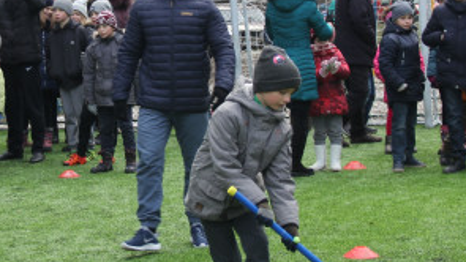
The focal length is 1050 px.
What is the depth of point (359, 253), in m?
6.406
